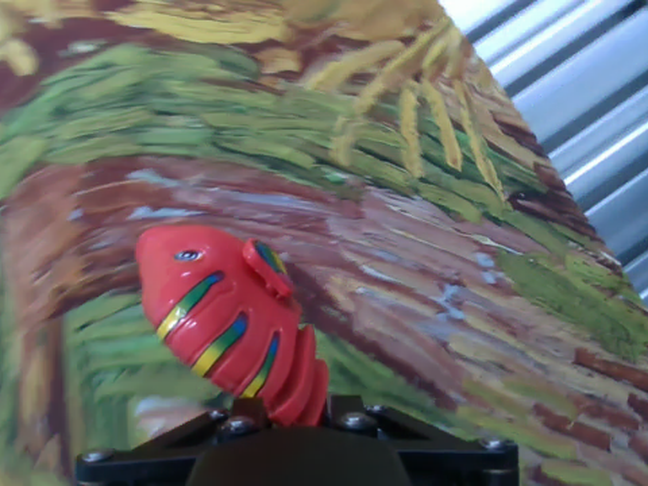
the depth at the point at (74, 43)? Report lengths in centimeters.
35.1 centimetres
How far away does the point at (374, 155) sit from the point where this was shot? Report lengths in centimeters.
35.1 centimetres
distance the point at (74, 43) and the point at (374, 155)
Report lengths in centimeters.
18.6 centimetres
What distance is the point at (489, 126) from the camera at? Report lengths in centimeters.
35.2 centimetres
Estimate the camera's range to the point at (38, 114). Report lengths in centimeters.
34.9 centimetres
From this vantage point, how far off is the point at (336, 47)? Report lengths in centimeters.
35.4 centimetres
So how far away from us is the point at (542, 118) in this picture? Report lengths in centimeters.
35.5 centimetres
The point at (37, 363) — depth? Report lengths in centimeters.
34.3 centimetres
